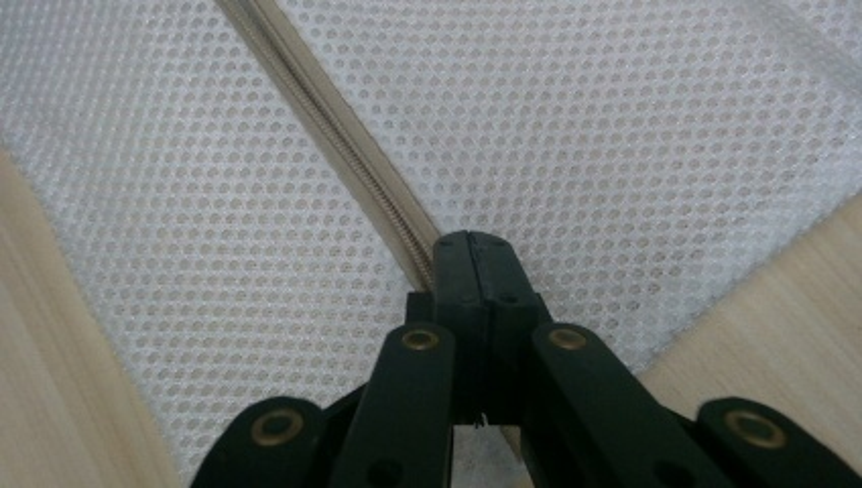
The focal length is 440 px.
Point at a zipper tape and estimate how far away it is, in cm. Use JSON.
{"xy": [328, 123], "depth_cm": 12.1}
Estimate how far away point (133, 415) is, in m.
0.113
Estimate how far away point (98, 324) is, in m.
0.118
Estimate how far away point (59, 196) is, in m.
0.124
